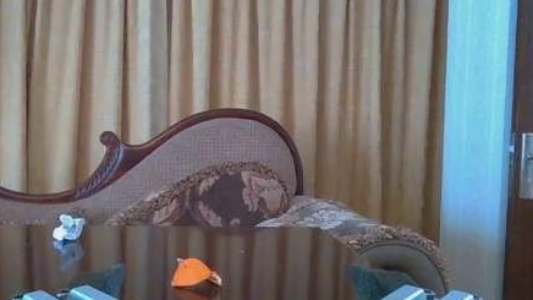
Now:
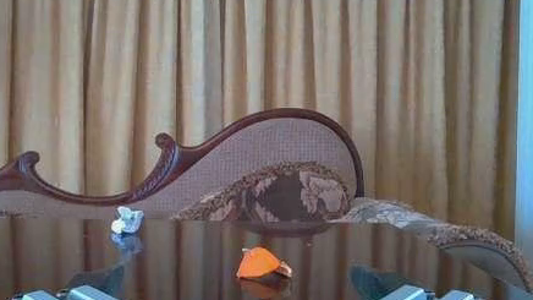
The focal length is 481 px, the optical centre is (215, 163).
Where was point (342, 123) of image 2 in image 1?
[284, 123]
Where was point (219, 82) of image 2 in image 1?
[165, 80]
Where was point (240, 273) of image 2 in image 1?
[174, 282]
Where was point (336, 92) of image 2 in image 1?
[279, 93]
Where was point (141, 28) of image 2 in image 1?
[86, 23]
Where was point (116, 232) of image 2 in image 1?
[58, 239]
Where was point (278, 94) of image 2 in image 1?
[223, 94]
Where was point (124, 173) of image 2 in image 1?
[67, 171]
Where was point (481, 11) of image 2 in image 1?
[414, 19]
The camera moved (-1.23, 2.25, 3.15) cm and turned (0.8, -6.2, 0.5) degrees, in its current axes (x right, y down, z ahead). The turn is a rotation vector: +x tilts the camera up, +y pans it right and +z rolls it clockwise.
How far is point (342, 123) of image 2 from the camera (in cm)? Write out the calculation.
Match in image 1: (284, 123)
Lens distortion: small
Without the rotation = (284, 123) rotated by (-0.8, 6.2, -0.5) degrees = (338, 128)
Parallax in y = 128 − 123 = 5 px, too small to triangulate
Depth by eye ≈ 250.8 cm
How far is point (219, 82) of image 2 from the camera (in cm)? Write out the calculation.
Match in image 1: (165, 80)
Lens distortion: small
Without the rotation = (165, 80) rotated by (-0.8, 6.2, -0.5) degrees = (217, 88)
Parallax in y = 88 − 82 = 6 px, too small to triangulate
Depth by eye ≈ 249.8 cm
